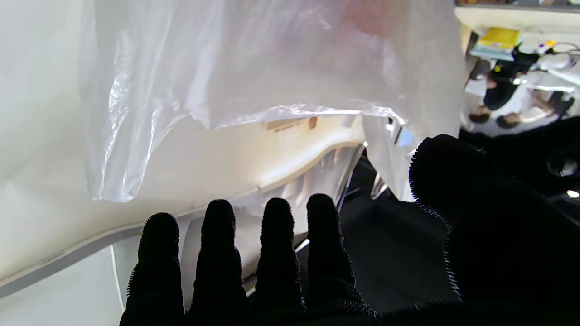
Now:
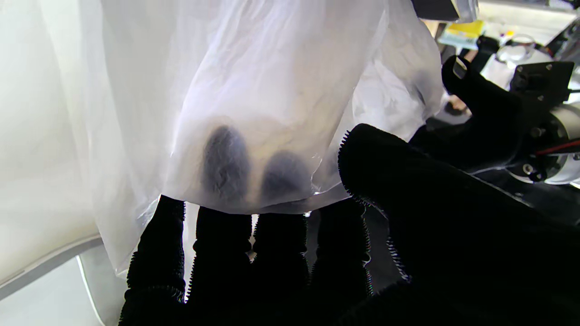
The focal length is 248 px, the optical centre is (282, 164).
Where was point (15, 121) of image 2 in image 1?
[70, 106]
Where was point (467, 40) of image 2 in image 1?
[502, 51]
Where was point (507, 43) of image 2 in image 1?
[548, 52]
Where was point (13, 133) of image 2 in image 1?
[68, 118]
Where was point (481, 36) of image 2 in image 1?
[517, 47]
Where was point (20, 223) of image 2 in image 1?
[65, 204]
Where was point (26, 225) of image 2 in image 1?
[70, 206]
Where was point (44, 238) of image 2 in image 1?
[84, 222]
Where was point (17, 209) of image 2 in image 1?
[64, 190]
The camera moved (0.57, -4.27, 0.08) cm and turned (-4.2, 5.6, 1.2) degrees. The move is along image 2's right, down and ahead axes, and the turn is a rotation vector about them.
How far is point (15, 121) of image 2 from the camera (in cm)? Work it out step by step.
In image 1: (70, 106)
Lens distortion: too large to triangulate
Depth by eye ≈ 29.7 cm
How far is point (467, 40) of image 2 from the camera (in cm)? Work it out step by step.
In image 1: (502, 51)
Lens distortion: small
Without the rotation = (502, 51) rotated by (4.2, -5.6, -1.2) degrees = (466, 34)
Shift in y = 34 - 40 = -6 px, too small to triangulate
Depth by eye ≈ 174.5 cm
